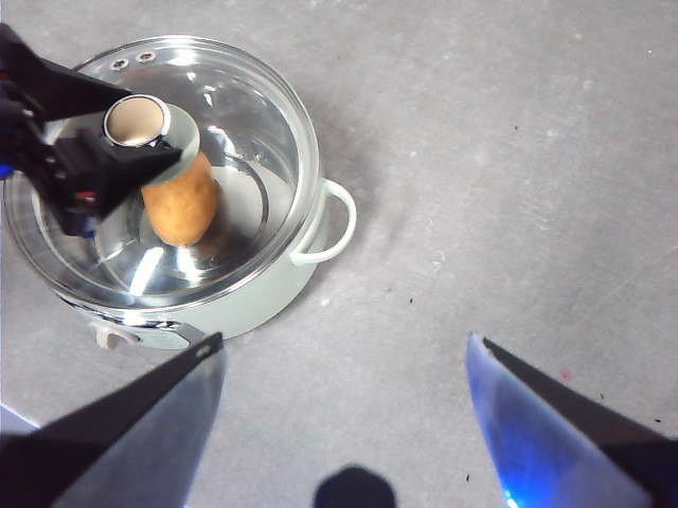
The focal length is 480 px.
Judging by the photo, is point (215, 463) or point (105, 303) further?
point (215, 463)

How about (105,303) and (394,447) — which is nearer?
(105,303)

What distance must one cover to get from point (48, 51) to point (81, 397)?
1.362 feet

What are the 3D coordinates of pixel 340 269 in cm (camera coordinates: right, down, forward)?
(-0.7, 1.7, 48.8)

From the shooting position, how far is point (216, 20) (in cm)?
59.4

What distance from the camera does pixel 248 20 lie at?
0.59m

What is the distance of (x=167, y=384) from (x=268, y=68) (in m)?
0.35

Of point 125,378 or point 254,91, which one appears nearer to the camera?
point 254,91

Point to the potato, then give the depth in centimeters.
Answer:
(181, 202), 39.4 centimeters

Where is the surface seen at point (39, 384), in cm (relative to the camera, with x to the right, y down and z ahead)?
(-28.8, 12.4, 44.8)

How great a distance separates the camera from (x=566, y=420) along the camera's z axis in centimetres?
8.5

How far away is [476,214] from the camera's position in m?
0.51

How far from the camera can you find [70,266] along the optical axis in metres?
0.36

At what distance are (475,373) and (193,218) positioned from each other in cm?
32.8

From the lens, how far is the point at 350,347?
1.515ft

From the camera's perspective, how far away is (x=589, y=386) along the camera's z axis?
449 mm

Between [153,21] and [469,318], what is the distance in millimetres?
517

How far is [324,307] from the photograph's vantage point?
1.558ft
